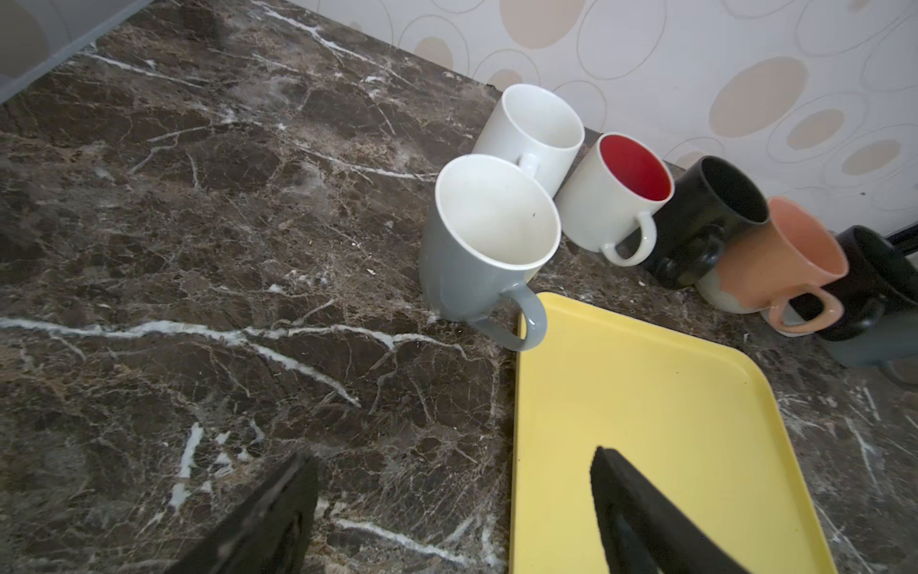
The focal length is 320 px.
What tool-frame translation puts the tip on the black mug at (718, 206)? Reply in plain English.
241 mm to the right, 20 mm up and 223 mm forward from the fingertips.

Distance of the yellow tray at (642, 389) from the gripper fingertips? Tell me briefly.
About 253 mm from the yellow tray at (642, 389).

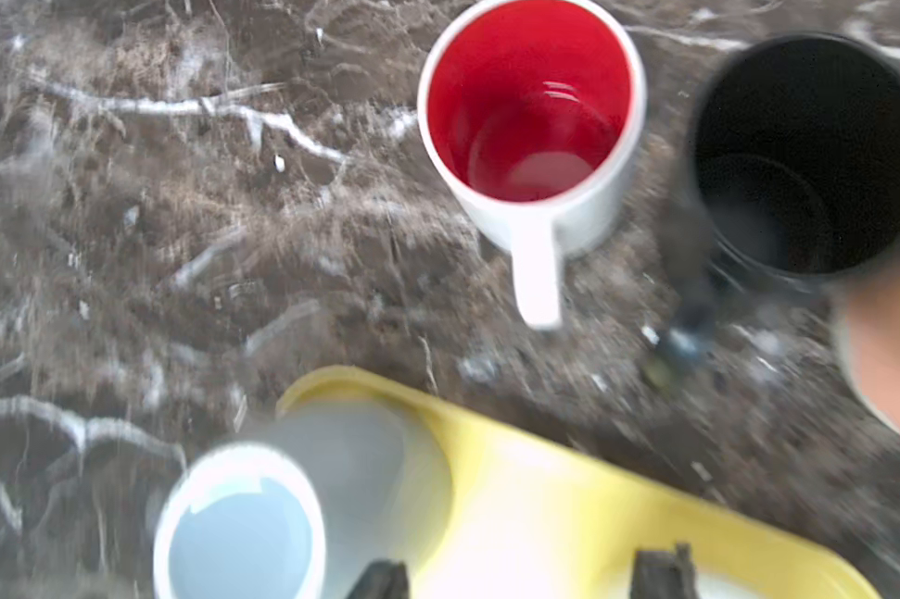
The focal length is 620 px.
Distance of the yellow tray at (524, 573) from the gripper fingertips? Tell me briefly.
About 186 mm from the yellow tray at (524, 573).

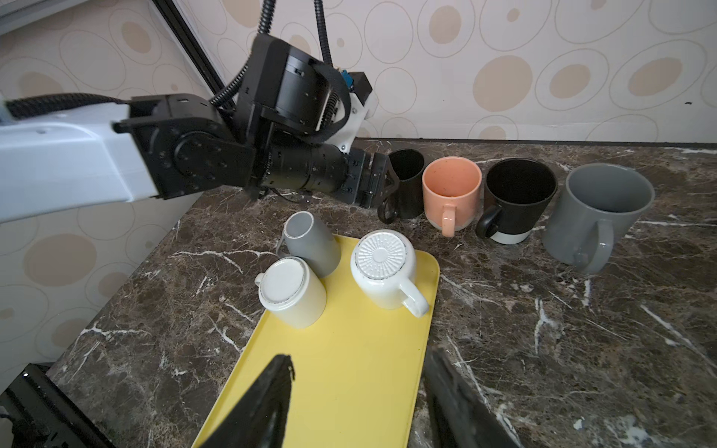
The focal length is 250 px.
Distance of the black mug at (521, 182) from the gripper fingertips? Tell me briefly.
About 402 mm from the black mug at (521, 182).

